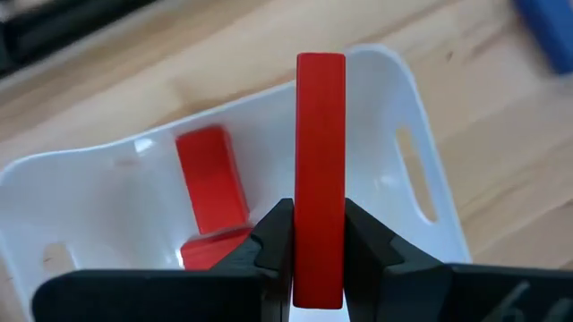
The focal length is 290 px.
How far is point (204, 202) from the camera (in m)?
0.181
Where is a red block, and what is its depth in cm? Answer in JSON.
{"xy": [320, 68], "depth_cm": 8.5}
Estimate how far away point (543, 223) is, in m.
0.227
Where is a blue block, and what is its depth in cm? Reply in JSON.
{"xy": [548, 28], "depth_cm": 21.1}
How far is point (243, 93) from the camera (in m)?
0.209
